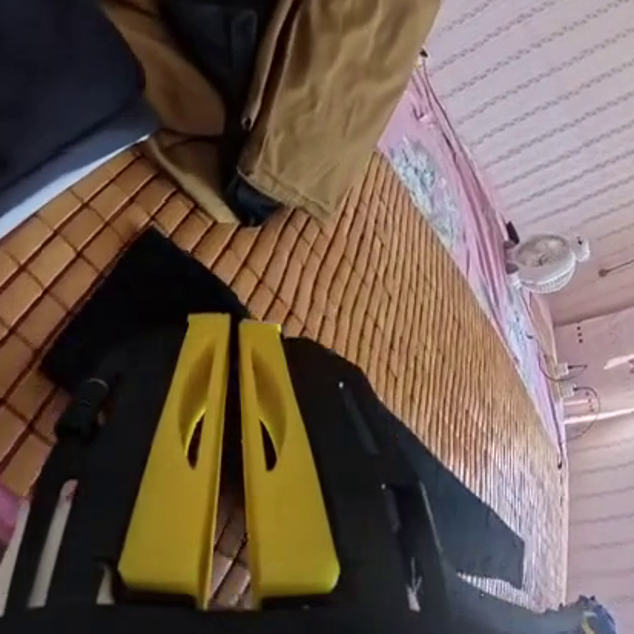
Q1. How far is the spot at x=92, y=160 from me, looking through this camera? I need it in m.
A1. 0.278 meters

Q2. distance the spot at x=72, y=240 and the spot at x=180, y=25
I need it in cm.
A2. 18.8 centimeters

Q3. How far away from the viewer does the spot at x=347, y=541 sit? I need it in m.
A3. 0.068 meters

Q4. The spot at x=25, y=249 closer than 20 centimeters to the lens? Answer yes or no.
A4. No

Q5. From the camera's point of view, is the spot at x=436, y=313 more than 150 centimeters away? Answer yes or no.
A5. No

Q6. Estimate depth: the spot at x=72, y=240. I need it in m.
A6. 0.288 meters

